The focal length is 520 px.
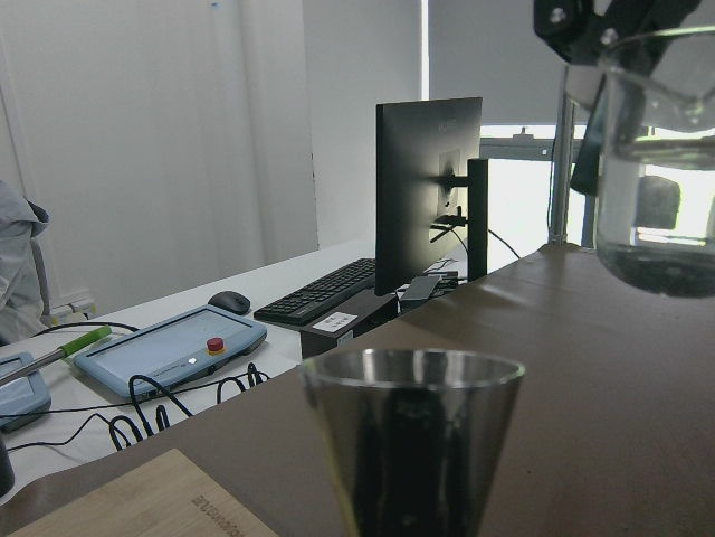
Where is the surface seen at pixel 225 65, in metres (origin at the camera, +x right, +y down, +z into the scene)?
(-0.596, -0.921, 2.325)

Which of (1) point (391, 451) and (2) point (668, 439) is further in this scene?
(2) point (668, 439)

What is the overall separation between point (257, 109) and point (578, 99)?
7.975 feet

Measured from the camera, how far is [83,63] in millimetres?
2208

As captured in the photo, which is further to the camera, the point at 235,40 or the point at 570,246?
the point at 235,40

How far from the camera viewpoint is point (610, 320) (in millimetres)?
837

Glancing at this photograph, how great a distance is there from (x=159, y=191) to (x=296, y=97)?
85.4 centimetres

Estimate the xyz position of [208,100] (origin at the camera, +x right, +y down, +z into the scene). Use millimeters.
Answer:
(-741, -846, 2568)

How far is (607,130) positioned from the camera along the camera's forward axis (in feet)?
0.50

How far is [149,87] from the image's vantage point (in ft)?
7.97

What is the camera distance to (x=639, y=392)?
63.8cm

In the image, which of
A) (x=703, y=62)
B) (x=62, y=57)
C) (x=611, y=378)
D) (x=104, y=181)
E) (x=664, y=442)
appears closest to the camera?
(x=703, y=62)

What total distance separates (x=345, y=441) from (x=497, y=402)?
0.153 feet

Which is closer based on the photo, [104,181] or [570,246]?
[570,246]

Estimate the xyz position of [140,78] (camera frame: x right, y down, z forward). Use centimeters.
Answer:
(-100.5, -88.7, 239.2)

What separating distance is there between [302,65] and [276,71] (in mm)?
154

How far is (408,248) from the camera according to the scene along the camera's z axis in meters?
0.95

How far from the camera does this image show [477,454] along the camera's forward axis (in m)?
0.16

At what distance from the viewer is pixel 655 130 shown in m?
0.14

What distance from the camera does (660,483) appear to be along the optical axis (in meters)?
0.49

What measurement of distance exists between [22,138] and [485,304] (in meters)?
2.07

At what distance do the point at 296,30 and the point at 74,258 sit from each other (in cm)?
140.7

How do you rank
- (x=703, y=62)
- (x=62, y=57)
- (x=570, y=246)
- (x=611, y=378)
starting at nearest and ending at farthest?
(x=703, y=62), (x=611, y=378), (x=570, y=246), (x=62, y=57)
